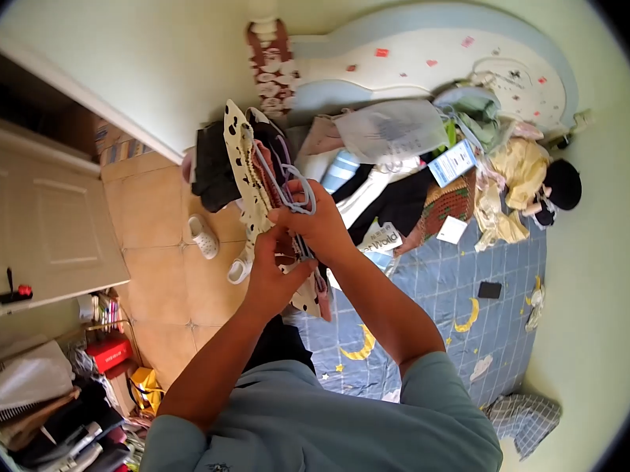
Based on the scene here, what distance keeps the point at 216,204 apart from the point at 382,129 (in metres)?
0.68

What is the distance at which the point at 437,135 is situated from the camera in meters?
0.63

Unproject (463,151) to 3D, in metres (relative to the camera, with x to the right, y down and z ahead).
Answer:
(0.511, -0.285, 0.677)

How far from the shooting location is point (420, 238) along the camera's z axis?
79.8cm

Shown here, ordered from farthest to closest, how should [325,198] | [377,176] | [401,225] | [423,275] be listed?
1. [423,275]
2. [401,225]
3. [377,176]
4. [325,198]

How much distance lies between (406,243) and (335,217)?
0.54m

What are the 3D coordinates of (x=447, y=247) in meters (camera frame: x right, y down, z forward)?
(0.561, 0.047, 0.915)

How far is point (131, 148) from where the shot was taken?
1277 mm

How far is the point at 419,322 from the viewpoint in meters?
0.33

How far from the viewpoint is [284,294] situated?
0.34 metres

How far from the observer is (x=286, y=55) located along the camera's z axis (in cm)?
44.5

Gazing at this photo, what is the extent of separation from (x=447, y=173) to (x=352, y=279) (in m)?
0.64

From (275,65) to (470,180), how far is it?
0.79 m

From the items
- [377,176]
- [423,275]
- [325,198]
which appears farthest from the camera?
[423,275]

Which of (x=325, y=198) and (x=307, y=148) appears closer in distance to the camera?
(x=325, y=198)

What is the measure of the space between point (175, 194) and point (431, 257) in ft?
4.75

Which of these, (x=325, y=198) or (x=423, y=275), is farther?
(x=423, y=275)

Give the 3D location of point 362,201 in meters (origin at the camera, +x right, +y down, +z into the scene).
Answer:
(0.144, -0.104, 0.725)

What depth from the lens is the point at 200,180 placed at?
87.4 centimetres

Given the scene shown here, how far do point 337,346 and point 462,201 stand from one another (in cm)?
74.7

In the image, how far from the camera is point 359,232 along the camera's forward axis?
786mm

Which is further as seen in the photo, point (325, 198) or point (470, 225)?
point (470, 225)

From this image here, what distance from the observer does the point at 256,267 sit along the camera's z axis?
1.152 feet
